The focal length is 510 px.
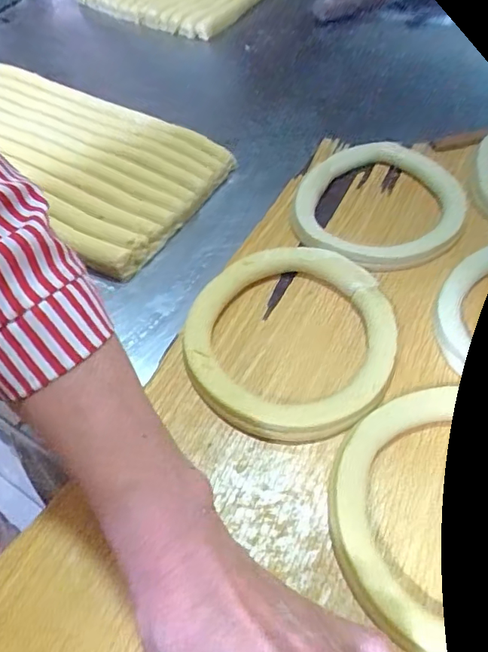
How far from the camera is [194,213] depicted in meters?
0.464

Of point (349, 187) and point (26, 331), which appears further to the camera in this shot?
point (349, 187)

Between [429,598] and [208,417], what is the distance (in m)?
0.167

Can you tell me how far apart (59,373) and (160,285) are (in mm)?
212

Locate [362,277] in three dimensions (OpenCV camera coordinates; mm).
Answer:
(90, -37, 389)

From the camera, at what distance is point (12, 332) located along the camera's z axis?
21.6 centimetres

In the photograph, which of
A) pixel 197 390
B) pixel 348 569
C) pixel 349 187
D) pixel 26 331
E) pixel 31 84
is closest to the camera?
pixel 26 331

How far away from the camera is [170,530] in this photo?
0.221 meters

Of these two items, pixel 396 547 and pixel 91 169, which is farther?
pixel 91 169

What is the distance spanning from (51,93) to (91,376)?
48.4 cm

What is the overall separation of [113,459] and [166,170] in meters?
0.336

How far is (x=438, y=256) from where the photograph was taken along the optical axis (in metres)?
0.418

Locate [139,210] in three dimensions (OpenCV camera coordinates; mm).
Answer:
(-94, -104, 457)

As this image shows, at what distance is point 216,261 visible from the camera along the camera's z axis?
43.1 centimetres

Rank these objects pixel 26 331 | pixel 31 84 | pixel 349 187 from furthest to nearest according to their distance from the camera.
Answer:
pixel 31 84 → pixel 349 187 → pixel 26 331

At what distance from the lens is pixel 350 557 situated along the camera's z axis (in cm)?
28.5

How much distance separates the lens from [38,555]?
0.984ft

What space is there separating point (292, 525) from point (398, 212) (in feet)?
0.953

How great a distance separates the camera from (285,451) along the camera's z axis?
33.4 centimetres

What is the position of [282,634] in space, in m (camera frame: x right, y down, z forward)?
(0.016, 0.125, 0.209)

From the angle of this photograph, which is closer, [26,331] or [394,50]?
[26,331]

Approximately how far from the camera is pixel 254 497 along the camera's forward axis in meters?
0.316

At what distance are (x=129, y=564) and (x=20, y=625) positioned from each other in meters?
0.119
